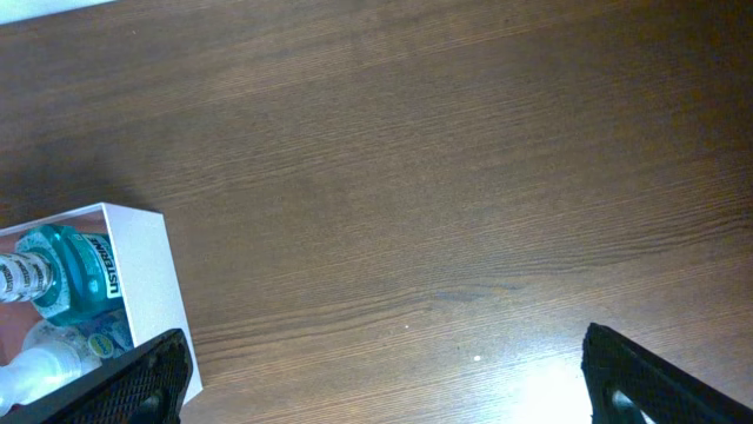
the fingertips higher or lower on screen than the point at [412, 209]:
lower
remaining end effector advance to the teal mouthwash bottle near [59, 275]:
15.9 centimetres
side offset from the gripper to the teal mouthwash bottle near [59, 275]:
23.1 centimetres left
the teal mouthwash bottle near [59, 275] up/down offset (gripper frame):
8.7 centimetres down
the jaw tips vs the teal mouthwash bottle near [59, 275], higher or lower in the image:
lower
